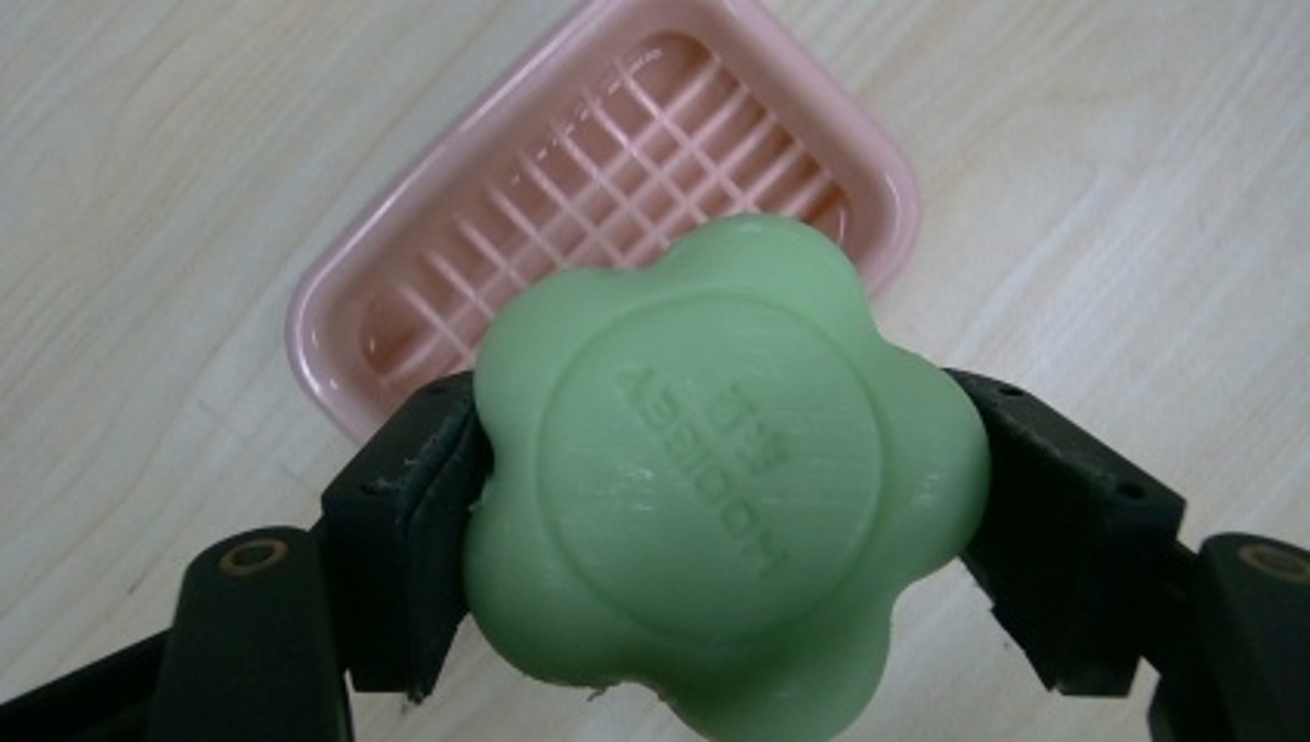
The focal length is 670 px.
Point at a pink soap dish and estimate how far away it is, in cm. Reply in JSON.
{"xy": [671, 122], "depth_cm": 15.6}
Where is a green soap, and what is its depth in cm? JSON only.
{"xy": [739, 480], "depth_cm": 7.0}
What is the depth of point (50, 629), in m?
0.167
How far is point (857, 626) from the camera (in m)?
0.072
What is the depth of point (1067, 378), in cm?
16.9
